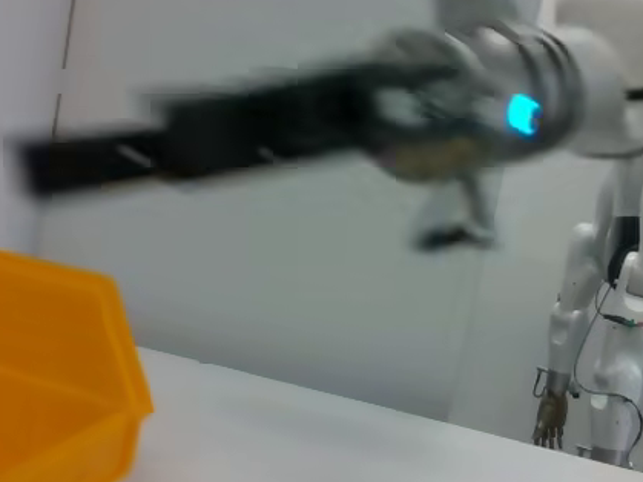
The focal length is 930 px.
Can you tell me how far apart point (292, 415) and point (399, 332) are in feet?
0.484

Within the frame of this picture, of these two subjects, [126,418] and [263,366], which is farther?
[263,366]

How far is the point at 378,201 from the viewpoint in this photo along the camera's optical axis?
80.1cm

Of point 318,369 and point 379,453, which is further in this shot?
point 318,369

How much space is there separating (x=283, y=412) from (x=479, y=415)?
1904 mm

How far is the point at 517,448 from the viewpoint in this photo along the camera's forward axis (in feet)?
2.398

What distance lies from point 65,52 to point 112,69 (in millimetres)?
47

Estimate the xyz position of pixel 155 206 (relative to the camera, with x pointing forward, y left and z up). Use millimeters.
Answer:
(834, 149, 31)

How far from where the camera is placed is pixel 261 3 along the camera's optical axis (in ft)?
2.631

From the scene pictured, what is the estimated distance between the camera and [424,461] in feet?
2.153

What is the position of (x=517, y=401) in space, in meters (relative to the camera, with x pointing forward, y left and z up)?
(2.485, -0.515, -0.423)

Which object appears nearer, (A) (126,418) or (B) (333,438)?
(A) (126,418)

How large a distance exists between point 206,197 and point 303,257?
0.333ft

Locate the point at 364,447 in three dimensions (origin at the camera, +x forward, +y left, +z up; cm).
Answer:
(66.1, -3.0, -14.6)

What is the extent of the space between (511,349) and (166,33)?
6.090ft

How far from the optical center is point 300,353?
82.2 centimetres

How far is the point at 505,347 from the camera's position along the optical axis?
2.501 meters

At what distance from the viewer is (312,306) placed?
0.817m

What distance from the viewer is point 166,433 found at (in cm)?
61.4

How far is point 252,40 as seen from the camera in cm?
80.6

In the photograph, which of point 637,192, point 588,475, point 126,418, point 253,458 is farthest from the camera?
point 637,192

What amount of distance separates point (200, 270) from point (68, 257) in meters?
0.126

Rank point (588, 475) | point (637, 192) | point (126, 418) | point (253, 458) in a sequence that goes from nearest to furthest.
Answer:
1. point (126, 418)
2. point (253, 458)
3. point (588, 475)
4. point (637, 192)
